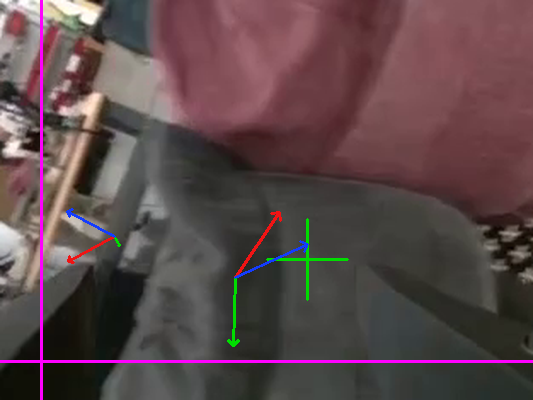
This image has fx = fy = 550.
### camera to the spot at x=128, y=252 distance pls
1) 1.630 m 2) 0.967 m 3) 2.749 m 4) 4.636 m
3) 2.749 m

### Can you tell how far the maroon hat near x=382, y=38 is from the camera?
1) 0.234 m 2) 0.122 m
1) 0.234 m

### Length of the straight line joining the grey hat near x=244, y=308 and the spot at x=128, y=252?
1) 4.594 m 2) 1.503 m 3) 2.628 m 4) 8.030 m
3) 2.628 m

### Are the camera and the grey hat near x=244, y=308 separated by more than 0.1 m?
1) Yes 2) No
1) Yes

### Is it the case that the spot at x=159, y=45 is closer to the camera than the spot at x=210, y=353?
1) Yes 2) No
2) No

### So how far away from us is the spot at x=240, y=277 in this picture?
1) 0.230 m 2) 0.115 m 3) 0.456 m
1) 0.230 m

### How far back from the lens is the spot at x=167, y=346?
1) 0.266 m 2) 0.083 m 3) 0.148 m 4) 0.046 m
1) 0.266 m

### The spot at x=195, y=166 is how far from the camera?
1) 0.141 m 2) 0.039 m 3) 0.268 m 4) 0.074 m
3) 0.268 m

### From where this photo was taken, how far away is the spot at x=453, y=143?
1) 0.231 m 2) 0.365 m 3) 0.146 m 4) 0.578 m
1) 0.231 m

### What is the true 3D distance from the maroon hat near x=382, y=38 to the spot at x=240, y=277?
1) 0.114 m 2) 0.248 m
1) 0.114 m

